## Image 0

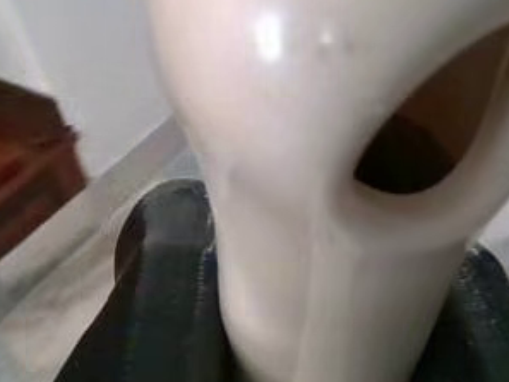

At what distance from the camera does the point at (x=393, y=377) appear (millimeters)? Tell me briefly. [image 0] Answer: 69 millimeters or so.
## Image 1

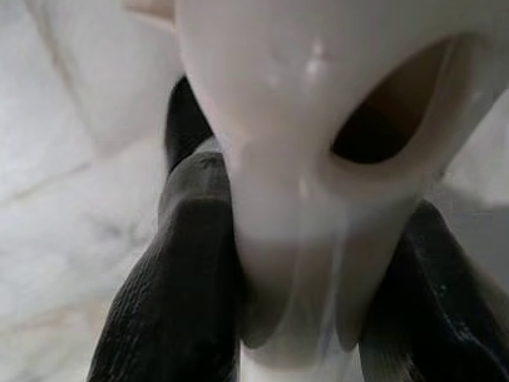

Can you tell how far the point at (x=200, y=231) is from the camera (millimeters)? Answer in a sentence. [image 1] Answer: It's about 72 millimeters away.
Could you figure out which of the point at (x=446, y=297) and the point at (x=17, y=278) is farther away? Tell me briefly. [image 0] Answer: Probably the point at (x=17, y=278).
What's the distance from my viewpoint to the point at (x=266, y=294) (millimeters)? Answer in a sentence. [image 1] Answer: Its depth is about 70 millimeters.
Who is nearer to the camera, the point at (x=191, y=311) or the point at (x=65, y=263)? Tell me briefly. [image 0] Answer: Should be the point at (x=191, y=311).
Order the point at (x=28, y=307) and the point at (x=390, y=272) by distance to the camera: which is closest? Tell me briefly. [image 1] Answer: Should be the point at (x=390, y=272).
